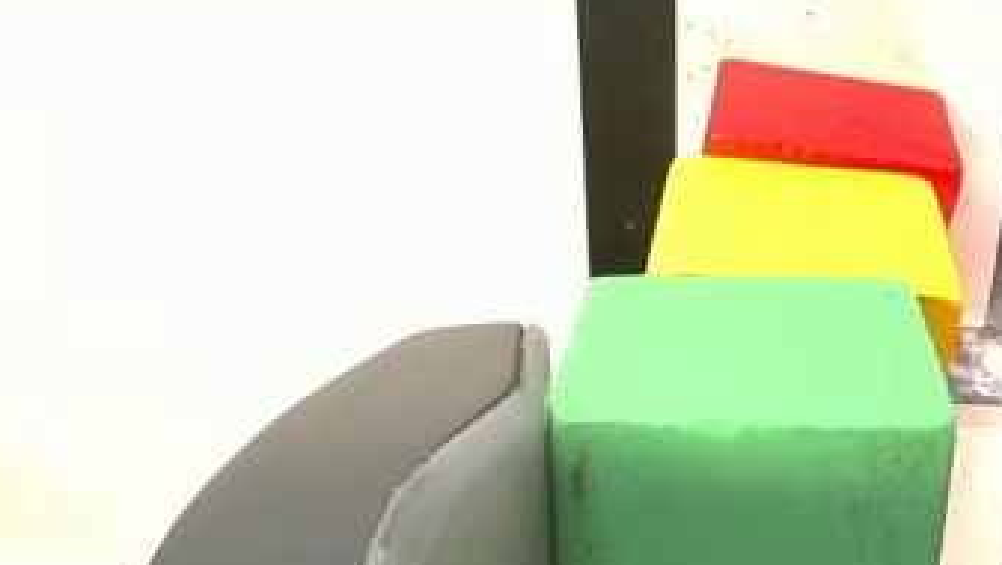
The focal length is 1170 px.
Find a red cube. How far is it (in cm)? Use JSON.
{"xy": [771, 114], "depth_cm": 18.8}
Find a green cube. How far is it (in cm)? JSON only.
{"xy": [765, 533], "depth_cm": 10.3}
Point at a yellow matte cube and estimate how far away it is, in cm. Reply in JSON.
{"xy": [738, 218], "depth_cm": 16.5}
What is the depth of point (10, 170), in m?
0.251
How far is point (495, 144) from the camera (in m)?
0.228
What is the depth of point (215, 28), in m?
0.225
